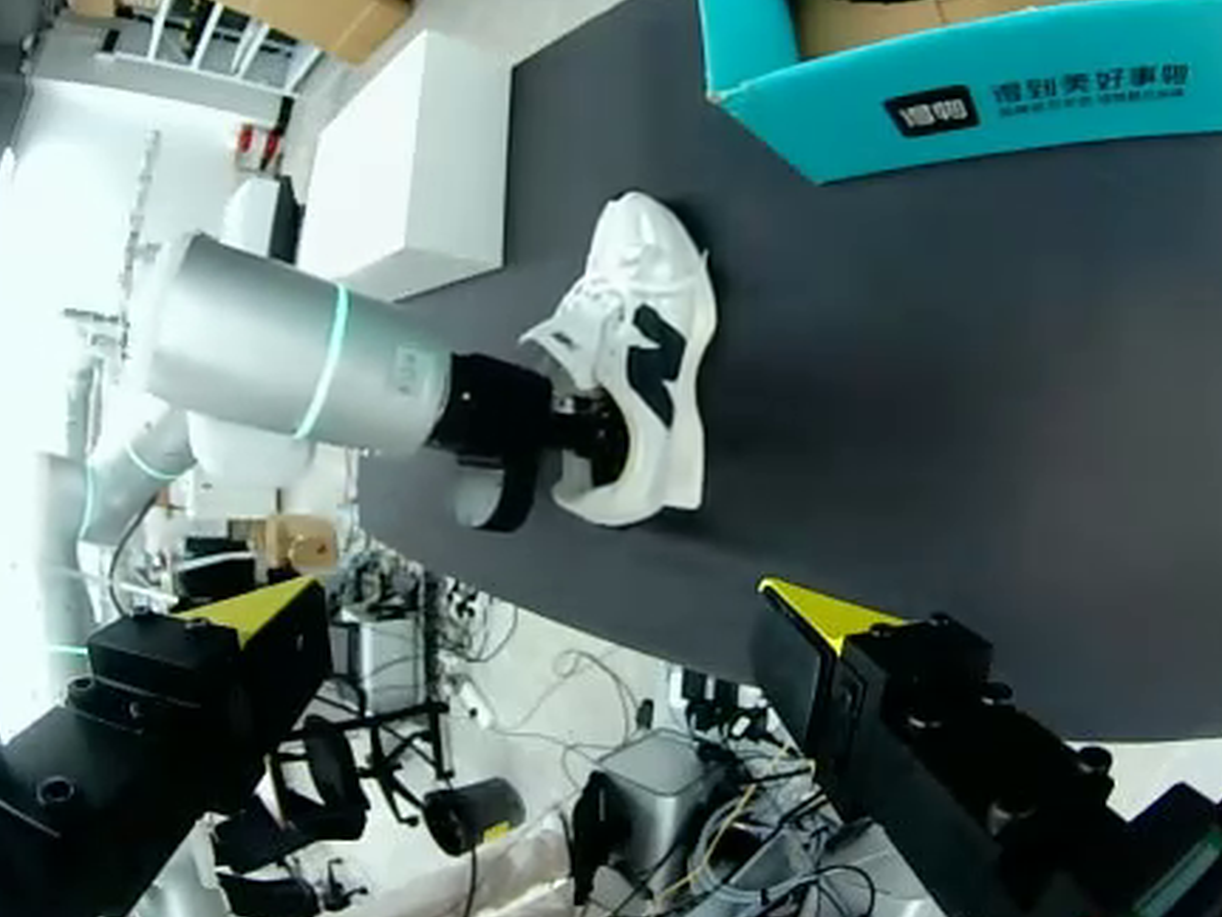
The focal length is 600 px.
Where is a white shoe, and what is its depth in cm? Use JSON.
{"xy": [632, 332], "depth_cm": 47.0}
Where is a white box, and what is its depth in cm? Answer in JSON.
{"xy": [411, 162], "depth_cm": 64.4}
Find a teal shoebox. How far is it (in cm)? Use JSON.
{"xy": [988, 35], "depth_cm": 20.1}
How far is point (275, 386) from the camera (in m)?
0.305
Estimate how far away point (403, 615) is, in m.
2.021
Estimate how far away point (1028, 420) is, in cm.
29.7
